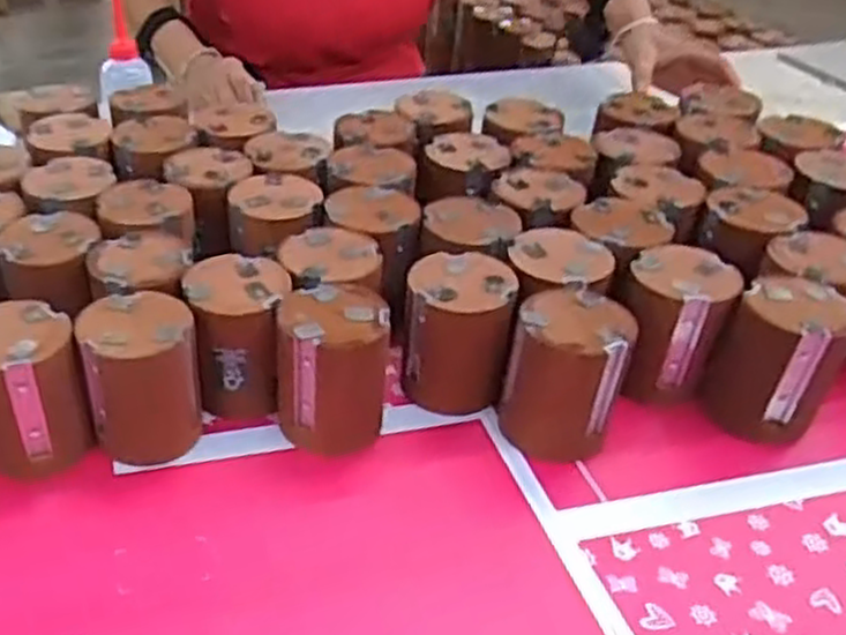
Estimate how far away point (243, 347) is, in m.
0.619
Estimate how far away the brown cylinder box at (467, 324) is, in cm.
67.0
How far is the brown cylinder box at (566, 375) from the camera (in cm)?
63.9
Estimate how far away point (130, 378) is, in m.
0.595
